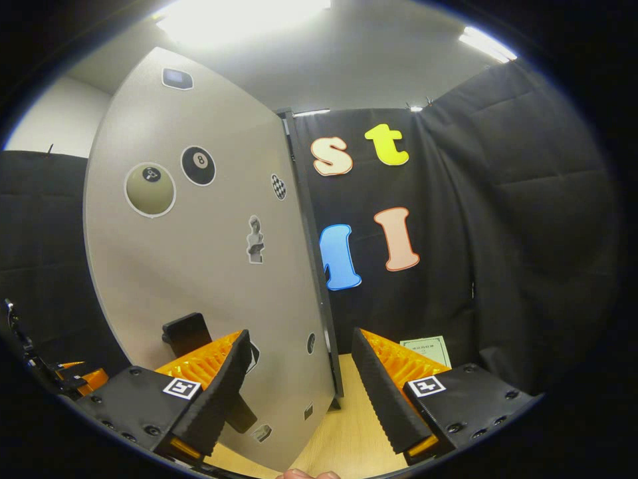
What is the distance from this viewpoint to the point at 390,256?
0.880m

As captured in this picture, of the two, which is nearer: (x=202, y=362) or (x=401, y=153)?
(x=202, y=362)

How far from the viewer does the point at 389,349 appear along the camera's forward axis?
0.110 m

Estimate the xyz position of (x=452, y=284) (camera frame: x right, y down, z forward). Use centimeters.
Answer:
(61.5, 22.3, 80.6)

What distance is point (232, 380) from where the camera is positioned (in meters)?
0.086

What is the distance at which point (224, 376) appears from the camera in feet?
0.252

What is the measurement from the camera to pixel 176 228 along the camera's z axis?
0.145m

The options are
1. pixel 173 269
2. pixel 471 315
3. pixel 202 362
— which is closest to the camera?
pixel 202 362

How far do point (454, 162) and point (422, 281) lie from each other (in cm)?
65.6

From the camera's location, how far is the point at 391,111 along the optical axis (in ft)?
3.184

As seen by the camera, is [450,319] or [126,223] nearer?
[126,223]

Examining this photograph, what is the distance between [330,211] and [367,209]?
163 millimetres

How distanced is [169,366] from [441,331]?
3.559 ft

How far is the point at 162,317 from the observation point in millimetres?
112

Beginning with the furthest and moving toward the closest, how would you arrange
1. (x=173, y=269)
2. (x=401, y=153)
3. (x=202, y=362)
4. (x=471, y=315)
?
(x=401, y=153), (x=471, y=315), (x=173, y=269), (x=202, y=362)

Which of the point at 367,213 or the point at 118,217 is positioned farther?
the point at 367,213

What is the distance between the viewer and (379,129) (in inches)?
37.78

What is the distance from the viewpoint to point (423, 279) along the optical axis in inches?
34.26

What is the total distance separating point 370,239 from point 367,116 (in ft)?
2.537

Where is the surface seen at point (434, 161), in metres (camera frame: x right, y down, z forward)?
(0.586, -0.441, 0.883)

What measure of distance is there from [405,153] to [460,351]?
116.8 cm

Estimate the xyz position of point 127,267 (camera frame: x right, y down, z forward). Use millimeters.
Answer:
(-125, 20, 96)

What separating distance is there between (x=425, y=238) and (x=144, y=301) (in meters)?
0.987
